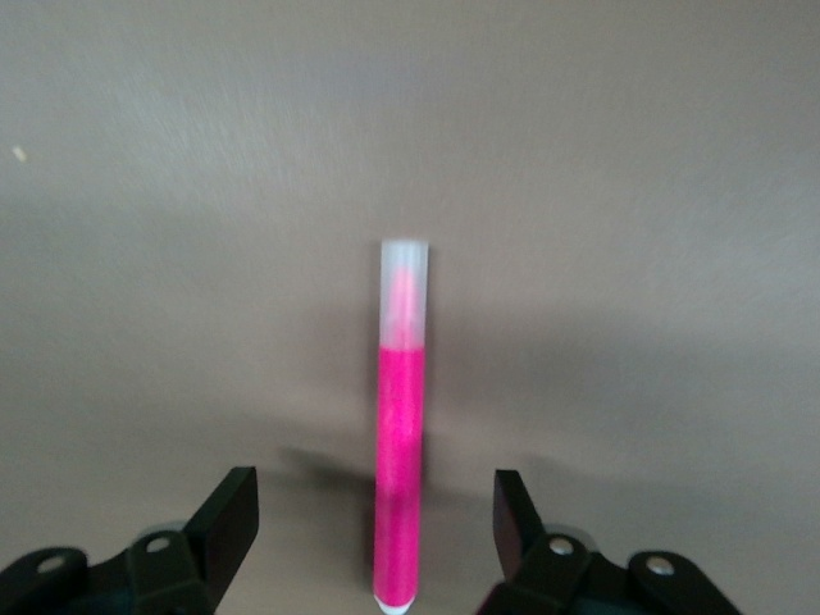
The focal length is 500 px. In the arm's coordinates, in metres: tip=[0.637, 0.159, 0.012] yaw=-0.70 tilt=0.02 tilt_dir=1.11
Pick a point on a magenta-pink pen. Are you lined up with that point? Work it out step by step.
Magenta-pink pen: pixel (400, 422)
Where the gripper would land: (381, 483)
Gap right in the picture ≈ 0.008 m
Gap up in the picture ≈ 0.022 m
Picture right, in the arm's axes = (cos(yaw), sin(yaw)) = (cos(-0.70), sin(-0.70)) = (0.765, -0.644)
Picture up, in the arm's axes = (-sin(yaw), cos(yaw)) = (0.644, 0.765)
Move = gap right · picture right + gap up · picture up = 0.008 · (0.765, -0.644) + 0.022 · (0.644, 0.765) = (0.020, 0.012) m
New position = tip + move = (0.637, 0.159) + (0.020, 0.012) = (0.657, 0.171) m
Length of the move = √(0.020² + 0.012²) = 0.023 m
Lined up (within 0.02 m)? 0.023 ≥ 0.02, so no
